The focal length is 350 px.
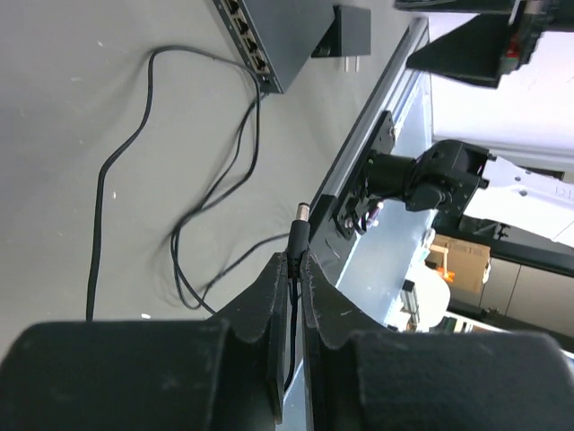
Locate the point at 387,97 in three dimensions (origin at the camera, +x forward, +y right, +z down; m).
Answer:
(0.519, 0.142, -0.176)

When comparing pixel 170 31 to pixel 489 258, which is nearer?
pixel 170 31

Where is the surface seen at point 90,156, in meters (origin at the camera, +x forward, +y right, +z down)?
(0.187, -0.108, -0.032)

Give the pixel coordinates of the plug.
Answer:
(299, 237)

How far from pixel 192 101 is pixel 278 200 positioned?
0.459 feet

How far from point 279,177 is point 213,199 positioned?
8.8cm

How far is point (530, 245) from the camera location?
3.91 m

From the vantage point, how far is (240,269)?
32.1 centimetres

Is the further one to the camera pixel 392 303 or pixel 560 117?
pixel 392 303

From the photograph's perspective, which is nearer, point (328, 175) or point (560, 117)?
point (328, 175)

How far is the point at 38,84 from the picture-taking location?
16.0 cm

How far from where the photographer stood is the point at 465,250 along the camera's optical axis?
386.3 centimetres

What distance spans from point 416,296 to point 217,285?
0.76 m

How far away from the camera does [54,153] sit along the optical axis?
0.564 feet

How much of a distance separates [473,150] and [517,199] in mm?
77

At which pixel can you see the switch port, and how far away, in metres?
(259, 63), 0.259 metres

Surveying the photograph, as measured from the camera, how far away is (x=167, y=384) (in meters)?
0.03

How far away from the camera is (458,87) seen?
2.186 ft

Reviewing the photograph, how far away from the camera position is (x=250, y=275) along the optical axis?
0.34 meters
